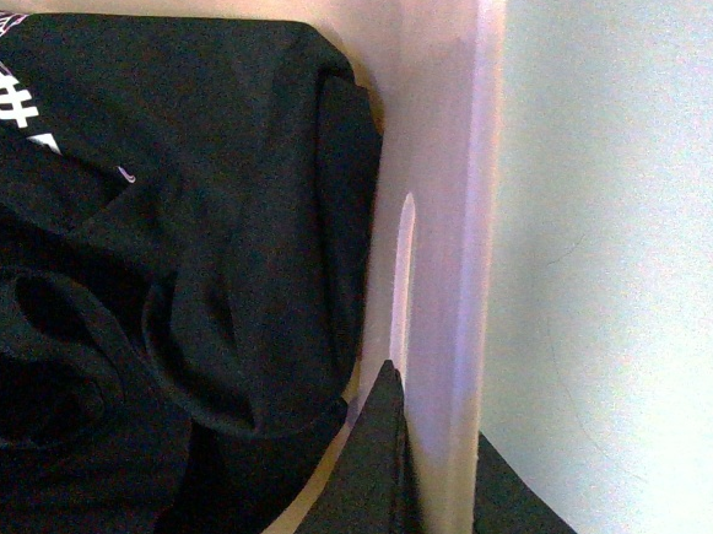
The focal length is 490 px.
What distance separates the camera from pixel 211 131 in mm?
181

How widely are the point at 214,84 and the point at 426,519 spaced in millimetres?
165

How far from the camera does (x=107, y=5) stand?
0.192m

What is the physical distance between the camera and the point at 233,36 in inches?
7.19

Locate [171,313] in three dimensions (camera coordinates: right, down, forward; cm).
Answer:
(-8.2, 2.1, 21.5)

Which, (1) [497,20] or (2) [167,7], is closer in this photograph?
(1) [497,20]

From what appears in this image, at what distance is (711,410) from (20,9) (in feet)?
1.301

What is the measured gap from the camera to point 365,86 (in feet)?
0.601

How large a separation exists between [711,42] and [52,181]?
0.353 m

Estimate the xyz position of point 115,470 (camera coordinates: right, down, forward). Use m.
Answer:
(-0.106, 0.090, 0.212)

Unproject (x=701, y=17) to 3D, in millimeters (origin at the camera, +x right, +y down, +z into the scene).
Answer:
(194, -141, 275)

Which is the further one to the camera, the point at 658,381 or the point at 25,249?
the point at 658,381

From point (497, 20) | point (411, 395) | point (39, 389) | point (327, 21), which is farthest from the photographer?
point (39, 389)

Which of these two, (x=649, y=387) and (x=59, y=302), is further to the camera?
(x=649, y=387)

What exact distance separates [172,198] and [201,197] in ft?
0.125

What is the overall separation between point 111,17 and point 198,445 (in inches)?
7.17

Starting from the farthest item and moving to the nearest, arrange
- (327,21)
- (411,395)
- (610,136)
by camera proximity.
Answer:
(610,136)
(327,21)
(411,395)

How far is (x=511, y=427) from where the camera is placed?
0.276 m

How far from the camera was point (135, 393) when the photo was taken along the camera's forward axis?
0.224 metres

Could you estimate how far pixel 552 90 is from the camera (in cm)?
27.5

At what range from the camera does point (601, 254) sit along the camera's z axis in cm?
27.6

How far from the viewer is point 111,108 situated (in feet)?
0.612

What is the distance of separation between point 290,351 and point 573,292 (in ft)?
0.604
